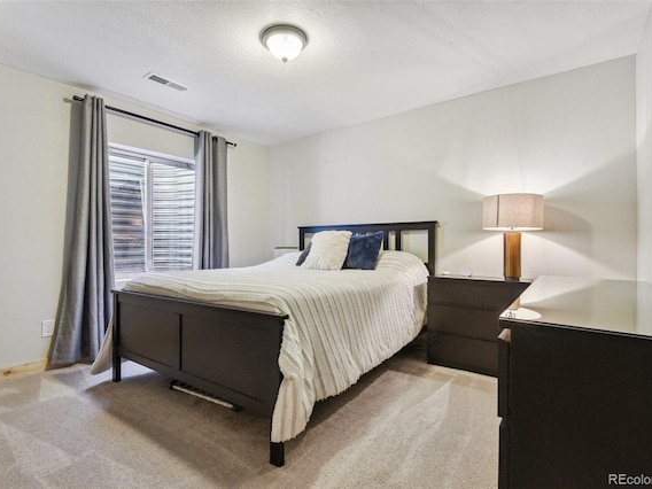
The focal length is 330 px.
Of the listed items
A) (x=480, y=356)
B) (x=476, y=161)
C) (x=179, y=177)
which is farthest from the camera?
(x=179, y=177)

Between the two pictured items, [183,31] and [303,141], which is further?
[303,141]

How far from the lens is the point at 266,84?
2811mm

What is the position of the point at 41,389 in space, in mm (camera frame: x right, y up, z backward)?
(-1933, -986, -2199)

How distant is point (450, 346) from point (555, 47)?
2.26m

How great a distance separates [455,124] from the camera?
3.17m

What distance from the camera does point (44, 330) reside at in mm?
2600

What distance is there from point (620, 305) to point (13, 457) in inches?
99.1

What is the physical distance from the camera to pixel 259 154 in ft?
14.9

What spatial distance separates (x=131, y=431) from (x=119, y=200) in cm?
234

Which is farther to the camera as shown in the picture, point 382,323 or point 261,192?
point 261,192

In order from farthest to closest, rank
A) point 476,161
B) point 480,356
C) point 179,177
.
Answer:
point 179,177 > point 476,161 > point 480,356

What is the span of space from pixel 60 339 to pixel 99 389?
75 cm

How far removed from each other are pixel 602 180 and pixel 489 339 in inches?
56.8

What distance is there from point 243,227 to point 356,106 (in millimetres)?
2047

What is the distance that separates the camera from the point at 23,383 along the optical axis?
7.53ft

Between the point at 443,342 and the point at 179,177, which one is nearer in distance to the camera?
the point at 443,342

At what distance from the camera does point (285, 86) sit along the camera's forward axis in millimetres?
2853

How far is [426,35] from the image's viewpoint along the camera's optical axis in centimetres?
218

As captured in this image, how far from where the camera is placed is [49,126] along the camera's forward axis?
8.66 feet

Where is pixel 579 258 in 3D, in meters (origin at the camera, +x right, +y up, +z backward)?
(1.93, -0.11, -2.61)

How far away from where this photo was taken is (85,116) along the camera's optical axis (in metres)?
2.72

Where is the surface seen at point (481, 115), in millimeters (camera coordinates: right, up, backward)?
(1386, 1156, -3032)
